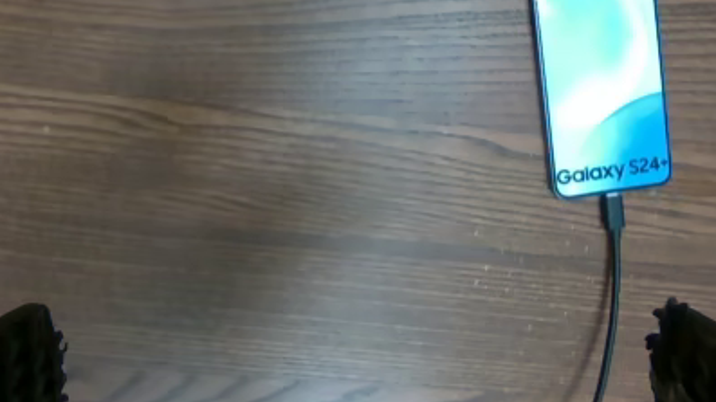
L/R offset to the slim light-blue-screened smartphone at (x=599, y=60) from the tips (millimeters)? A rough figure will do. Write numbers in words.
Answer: right: one hundred fifty-four millimetres
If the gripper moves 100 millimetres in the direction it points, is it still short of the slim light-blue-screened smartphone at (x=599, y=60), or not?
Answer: yes
